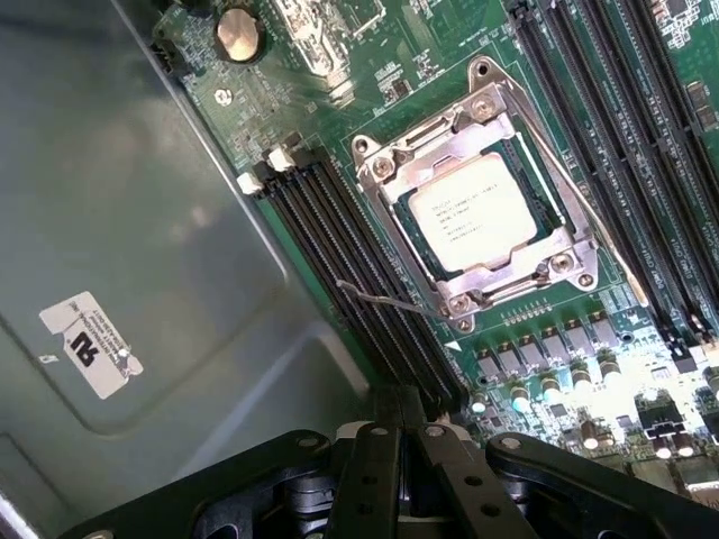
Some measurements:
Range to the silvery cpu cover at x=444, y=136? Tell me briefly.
173 mm, roughly.
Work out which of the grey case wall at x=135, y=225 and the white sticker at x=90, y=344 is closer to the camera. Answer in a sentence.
The white sticker is closer to the camera.
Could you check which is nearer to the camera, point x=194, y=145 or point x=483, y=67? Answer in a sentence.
Point x=483, y=67 is the nearer one.
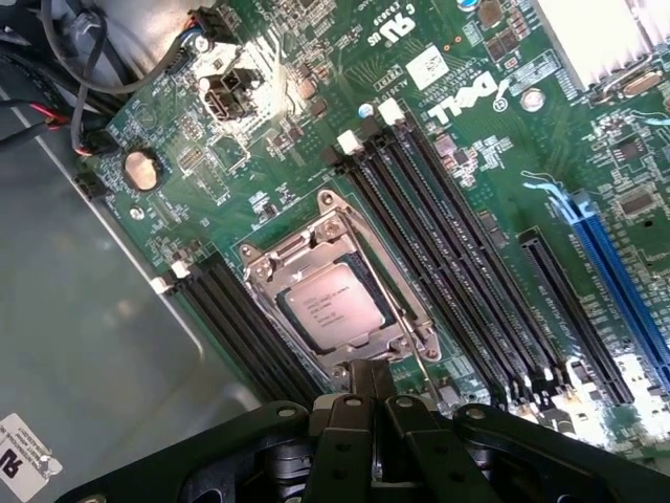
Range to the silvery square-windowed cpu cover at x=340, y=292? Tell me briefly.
203 mm, roughly.
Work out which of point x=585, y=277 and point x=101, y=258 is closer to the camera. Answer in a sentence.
Point x=585, y=277 is closer to the camera.
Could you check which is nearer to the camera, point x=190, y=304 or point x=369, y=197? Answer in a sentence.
Point x=369, y=197 is the nearer one.
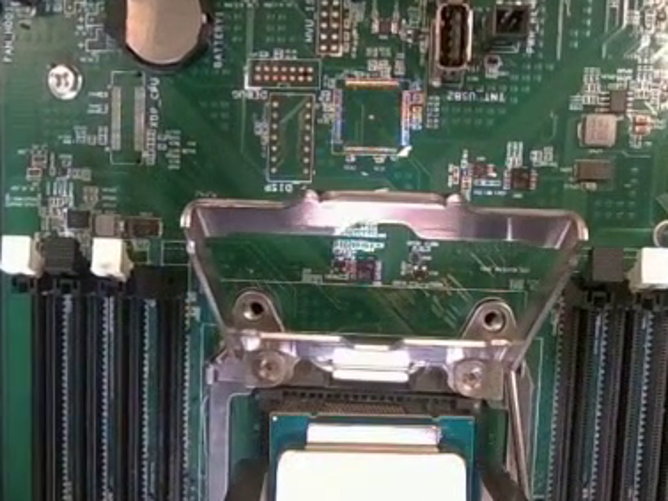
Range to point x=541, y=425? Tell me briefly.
161 mm, roughly.
